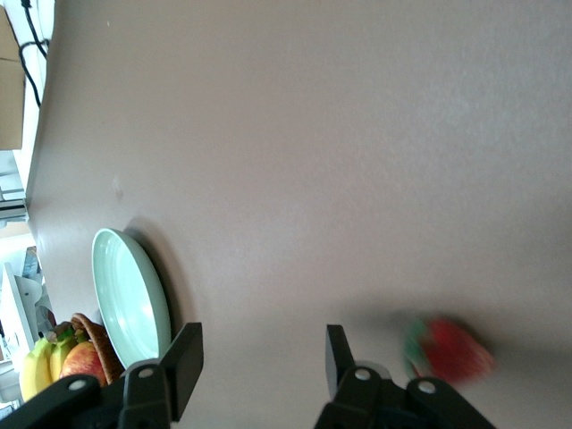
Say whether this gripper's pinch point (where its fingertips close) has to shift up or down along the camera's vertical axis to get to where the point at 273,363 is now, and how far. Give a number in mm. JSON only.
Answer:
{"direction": "down", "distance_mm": 55}

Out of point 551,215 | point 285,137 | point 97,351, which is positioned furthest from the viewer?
point 97,351

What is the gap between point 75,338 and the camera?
2.062 ft

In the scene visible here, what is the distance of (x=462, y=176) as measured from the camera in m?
0.149

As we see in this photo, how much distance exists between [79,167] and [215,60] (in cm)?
40.9

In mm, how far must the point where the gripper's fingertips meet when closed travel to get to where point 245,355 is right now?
148

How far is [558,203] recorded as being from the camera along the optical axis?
0.127m

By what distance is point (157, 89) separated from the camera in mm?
326

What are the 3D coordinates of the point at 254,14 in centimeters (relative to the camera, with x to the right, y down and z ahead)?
(-2.2, -12.9, 22.1)

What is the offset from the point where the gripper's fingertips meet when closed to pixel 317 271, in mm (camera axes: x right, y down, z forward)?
(29, -25, 56)

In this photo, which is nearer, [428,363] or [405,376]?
[428,363]

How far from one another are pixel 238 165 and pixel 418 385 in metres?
0.194

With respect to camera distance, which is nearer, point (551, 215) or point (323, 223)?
point (551, 215)

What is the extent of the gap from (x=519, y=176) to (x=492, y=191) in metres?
0.011

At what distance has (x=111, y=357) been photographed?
55.5cm

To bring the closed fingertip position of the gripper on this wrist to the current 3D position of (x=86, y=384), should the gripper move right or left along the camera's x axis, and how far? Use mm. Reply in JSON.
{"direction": "left", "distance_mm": 52}

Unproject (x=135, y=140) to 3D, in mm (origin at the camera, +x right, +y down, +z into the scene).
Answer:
(-169, -83, 380)

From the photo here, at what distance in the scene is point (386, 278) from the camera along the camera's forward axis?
0.607ft

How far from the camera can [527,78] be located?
127 millimetres

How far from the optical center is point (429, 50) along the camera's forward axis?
0.150m

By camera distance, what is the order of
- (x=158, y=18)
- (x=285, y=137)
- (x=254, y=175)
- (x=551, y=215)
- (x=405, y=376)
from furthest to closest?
(x=158, y=18), (x=254, y=175), (x=285, y=137), (x=405, y=376), (x=551, y=215)

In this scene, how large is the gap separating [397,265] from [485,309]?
0.044 meters

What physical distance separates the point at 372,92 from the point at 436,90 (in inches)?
1.27

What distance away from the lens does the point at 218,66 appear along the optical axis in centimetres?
25.5

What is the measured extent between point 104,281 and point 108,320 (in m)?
0.060

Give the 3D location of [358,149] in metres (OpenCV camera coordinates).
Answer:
(0.038, -0.035, 0.184)

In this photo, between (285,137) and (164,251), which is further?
(164,251)
